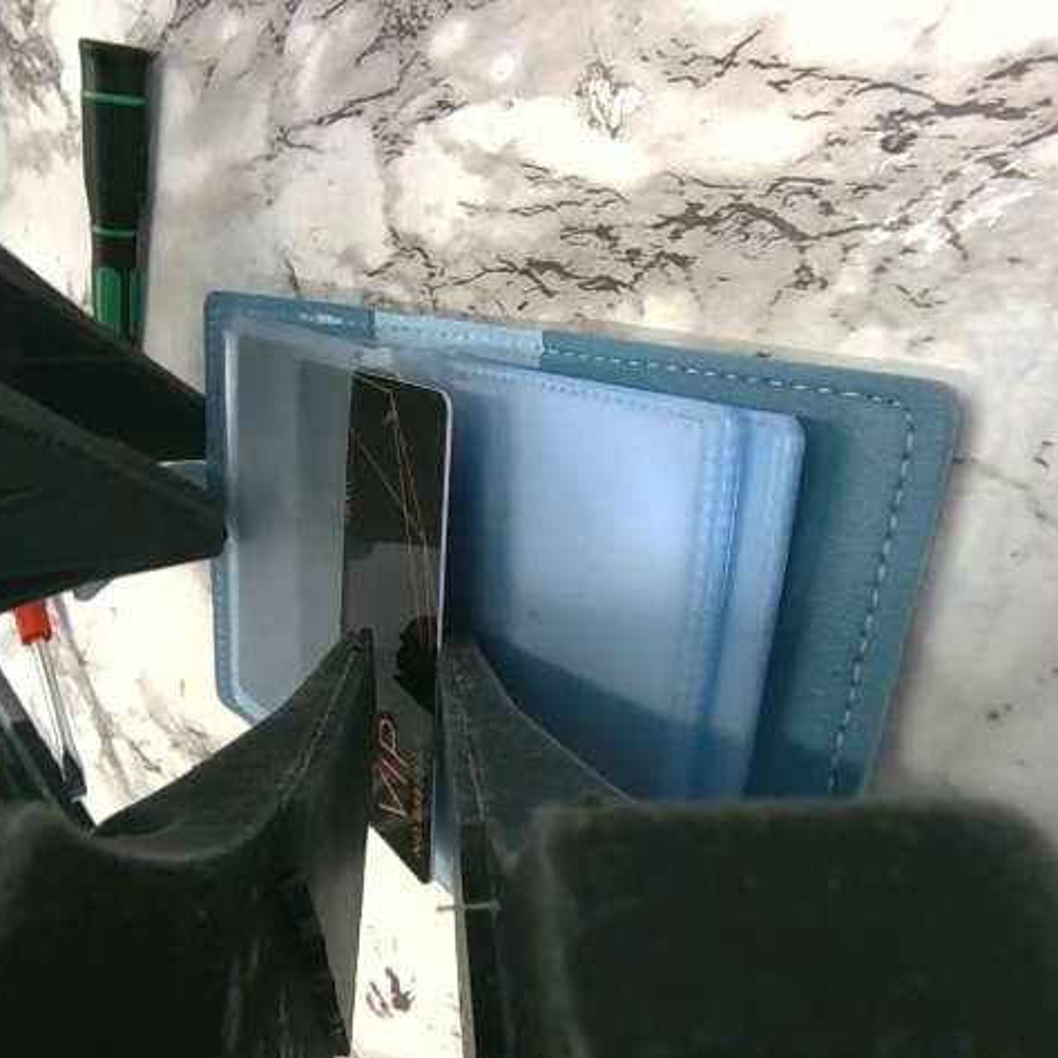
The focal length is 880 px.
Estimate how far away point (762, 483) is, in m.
0.102
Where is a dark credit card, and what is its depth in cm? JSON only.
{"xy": [398, 445], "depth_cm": 14.2}
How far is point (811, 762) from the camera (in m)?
0.108
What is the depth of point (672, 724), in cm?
11.5
